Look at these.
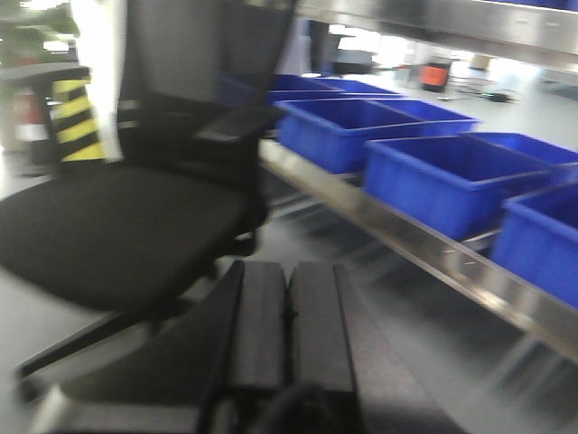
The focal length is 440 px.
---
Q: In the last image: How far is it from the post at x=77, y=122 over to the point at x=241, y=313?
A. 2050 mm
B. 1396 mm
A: A
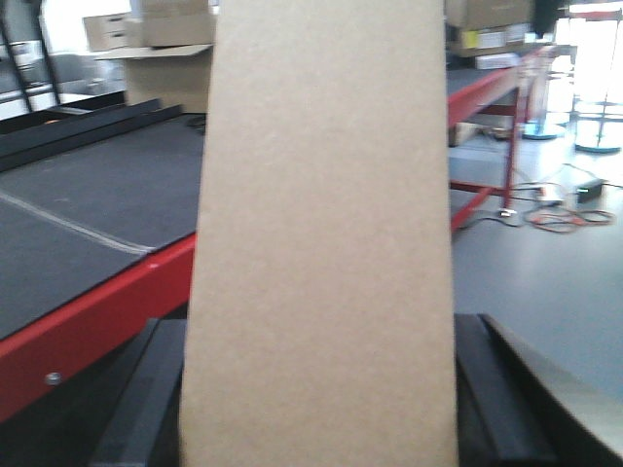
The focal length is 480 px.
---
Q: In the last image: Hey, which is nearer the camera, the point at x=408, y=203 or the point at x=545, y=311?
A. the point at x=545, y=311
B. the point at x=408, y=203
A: B
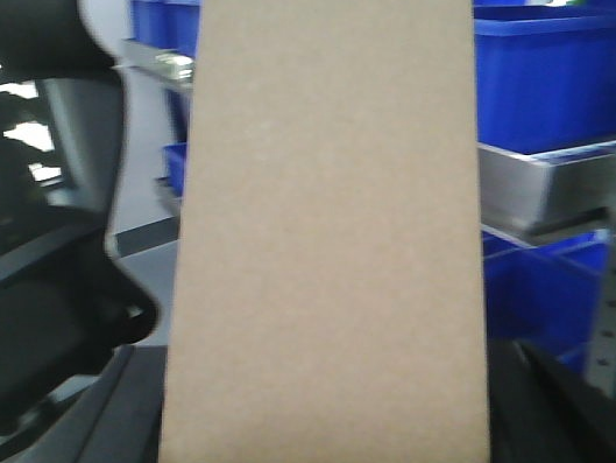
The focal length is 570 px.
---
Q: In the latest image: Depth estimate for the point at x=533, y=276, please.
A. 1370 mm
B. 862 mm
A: A
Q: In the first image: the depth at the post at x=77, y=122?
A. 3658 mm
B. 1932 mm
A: B
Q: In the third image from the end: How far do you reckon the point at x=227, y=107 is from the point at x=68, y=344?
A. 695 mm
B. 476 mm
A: A
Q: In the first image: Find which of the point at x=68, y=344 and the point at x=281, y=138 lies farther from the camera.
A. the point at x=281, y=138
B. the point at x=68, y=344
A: A
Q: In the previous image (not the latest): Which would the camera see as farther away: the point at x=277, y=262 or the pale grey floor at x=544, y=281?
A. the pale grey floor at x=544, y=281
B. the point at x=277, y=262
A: A
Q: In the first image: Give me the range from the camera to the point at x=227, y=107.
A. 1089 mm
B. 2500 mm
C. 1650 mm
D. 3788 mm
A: A
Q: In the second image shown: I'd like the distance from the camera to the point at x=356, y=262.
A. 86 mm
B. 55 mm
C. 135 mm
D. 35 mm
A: A
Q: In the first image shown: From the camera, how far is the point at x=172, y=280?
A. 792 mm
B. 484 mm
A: A
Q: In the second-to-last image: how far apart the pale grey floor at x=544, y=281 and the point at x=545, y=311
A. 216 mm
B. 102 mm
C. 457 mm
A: A
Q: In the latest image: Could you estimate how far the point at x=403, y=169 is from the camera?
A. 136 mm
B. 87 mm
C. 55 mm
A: B
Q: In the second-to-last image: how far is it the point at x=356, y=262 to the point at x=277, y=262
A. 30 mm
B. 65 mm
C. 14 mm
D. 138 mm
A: C
